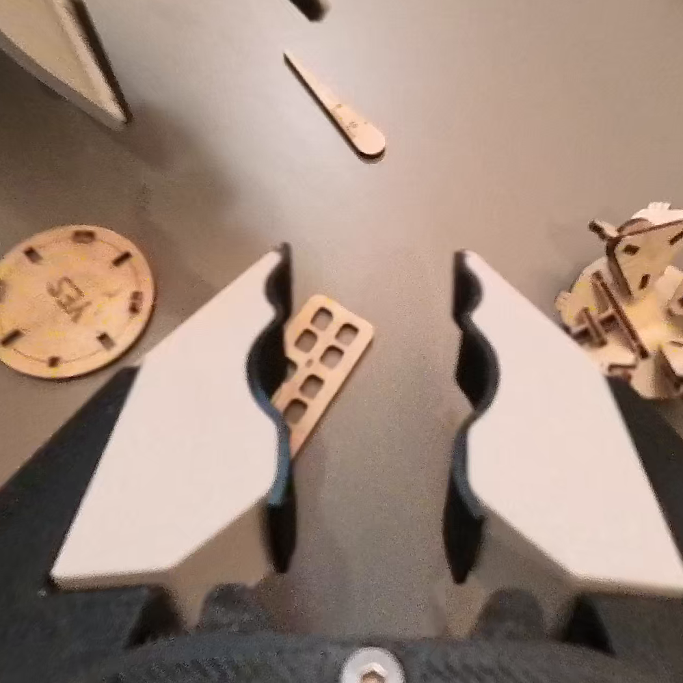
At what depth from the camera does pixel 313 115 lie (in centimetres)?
21.1

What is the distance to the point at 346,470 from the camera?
173mm

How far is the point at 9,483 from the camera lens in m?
0.077

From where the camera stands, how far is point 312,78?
0.212 metres

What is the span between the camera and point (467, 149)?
20.8cm

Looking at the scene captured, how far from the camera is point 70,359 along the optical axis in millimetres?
179

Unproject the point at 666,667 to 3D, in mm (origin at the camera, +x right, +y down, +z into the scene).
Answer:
(33, 32, 55)

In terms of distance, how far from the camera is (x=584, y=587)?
63 millimetres

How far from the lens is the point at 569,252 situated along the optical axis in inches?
7.72

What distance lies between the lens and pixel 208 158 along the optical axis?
20.4cm
